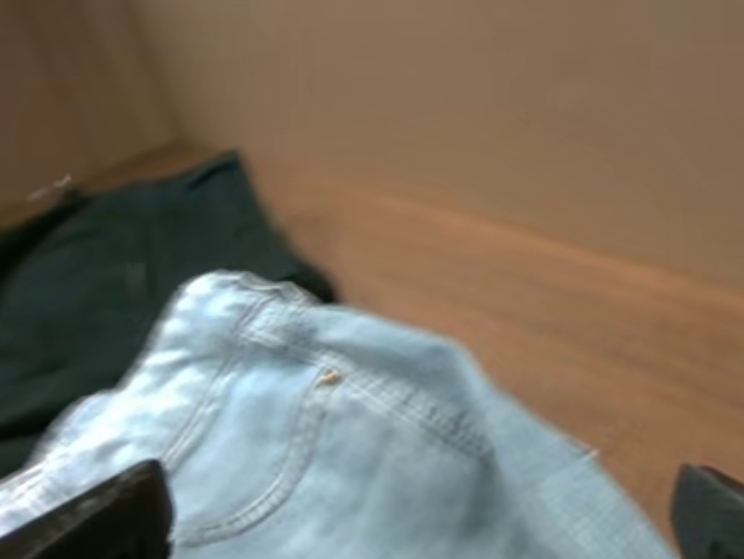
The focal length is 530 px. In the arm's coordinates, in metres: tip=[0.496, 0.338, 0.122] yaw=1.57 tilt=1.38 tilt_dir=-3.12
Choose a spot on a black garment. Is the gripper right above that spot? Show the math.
Black garment: pixel (43, 293)
Going straight down, the gripper lands: below the image
Offset right in the image ≈ -0.268 m
Offset up in the image ≈ 0.223 m
Image right, in the arm's axes = (cos(yaw), sin(yaw)) = (cos(1.57), sin(1.57)) = (0.001, 1.000)
Image up, in the arm's axes = (-sin(yaw), cos(yaw)) = (-1.000, 0.001)
Move = offset right · image right + offset up · image up = -0.268 · (0.001, 1.000) + 0.223 · (-1.000, 0.001) = (-0.223, -0.268) m
Target = tip + move = (0.496, 0.338) + (-0.223, -0.268) = (0.273, 0.070) m
Length of the move = √((-0.223)² + (-0.268)²) = 0.349 m
Lined up (within 0.02 m)? 0.349 ≥ 0.02, so no
